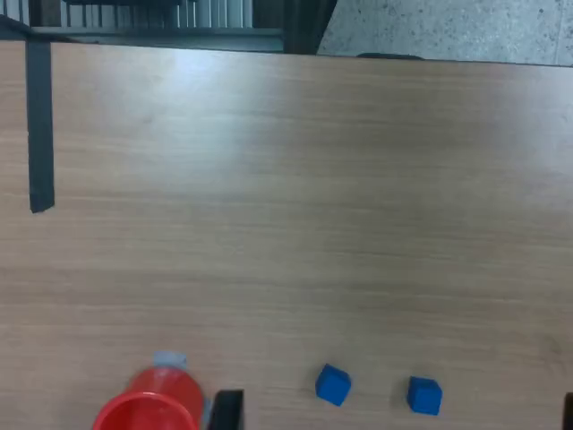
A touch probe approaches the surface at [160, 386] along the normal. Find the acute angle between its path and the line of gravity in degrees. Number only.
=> 83
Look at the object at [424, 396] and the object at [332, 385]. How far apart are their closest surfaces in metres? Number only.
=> 0.061
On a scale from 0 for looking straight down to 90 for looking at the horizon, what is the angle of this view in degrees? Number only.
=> 8
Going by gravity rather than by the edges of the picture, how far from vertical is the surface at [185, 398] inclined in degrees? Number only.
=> 7
